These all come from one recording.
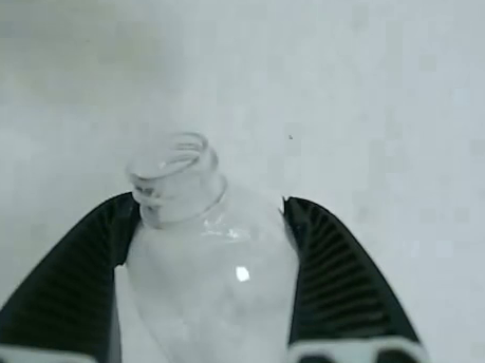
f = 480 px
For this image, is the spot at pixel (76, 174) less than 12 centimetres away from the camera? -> No
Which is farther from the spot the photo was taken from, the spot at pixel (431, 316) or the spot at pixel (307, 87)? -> The spot at pixel (431, 316)
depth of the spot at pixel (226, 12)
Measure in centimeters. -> 17.9 centimetres
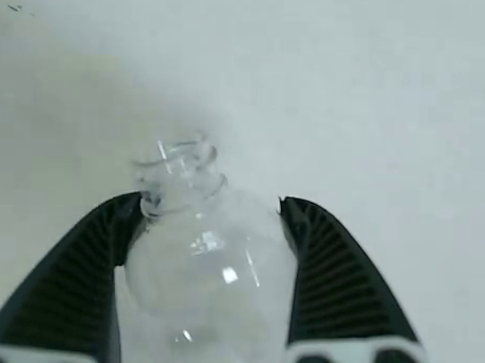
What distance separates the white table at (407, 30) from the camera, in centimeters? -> 15.5 centimetres
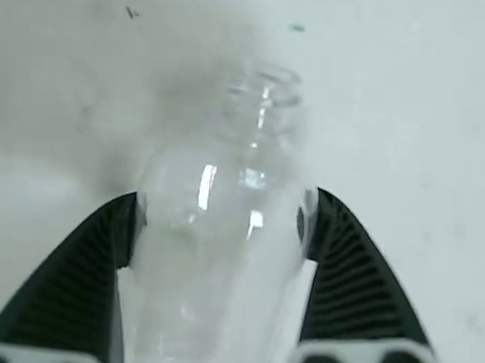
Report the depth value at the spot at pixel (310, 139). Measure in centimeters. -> 13.8 centimetres
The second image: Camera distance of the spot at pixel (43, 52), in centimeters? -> 14.6 centimetres
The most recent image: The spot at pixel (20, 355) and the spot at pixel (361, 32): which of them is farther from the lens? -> The spot at pixel (361, 32)
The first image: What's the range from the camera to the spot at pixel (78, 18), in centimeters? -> 17.3 centimetres
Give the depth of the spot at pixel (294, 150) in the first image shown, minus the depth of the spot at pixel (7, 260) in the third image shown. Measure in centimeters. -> 5.2 centimetres
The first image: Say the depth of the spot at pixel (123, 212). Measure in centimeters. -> 12.4 centimetres
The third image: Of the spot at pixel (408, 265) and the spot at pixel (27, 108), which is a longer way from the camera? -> The spot at pixel (408, 265)
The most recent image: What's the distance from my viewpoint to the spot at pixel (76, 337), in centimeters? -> 8.6 centimetres
